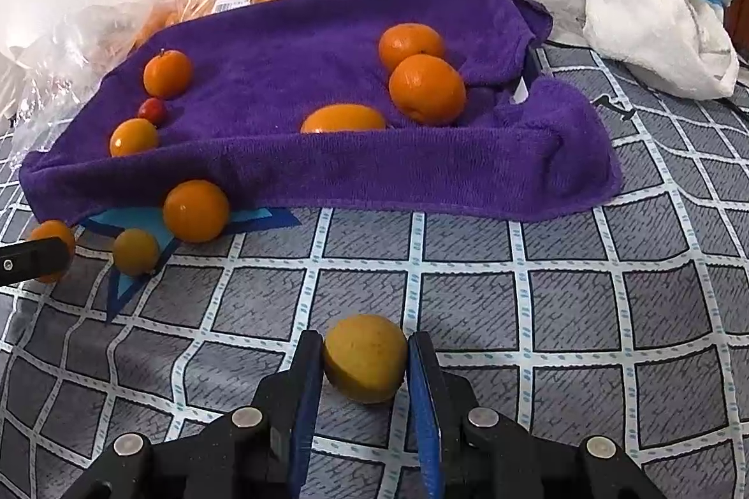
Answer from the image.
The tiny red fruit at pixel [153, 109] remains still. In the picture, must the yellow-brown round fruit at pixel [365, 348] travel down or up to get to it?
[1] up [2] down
[1]
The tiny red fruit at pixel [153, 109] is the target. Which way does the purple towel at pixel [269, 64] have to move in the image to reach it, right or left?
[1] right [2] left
[2]
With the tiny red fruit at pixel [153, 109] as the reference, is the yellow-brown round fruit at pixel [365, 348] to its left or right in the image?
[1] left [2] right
[2]
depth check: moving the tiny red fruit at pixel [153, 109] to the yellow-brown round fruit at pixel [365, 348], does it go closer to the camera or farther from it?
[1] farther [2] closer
[2]
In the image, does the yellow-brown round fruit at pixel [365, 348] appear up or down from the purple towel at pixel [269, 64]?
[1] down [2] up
[1]
